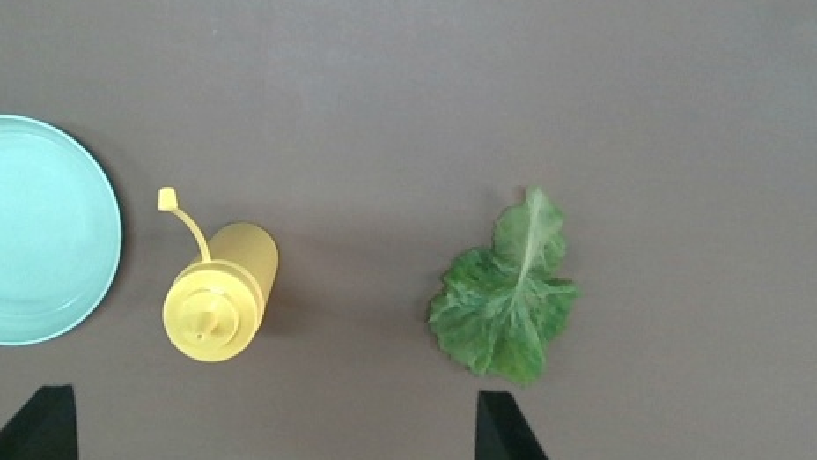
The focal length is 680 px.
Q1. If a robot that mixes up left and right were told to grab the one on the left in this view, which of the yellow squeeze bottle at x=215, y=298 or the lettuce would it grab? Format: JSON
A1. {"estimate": "the lettuce"}

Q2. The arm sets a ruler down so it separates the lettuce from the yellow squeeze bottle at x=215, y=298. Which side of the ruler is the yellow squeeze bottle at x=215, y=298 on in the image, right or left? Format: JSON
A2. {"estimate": "left"}

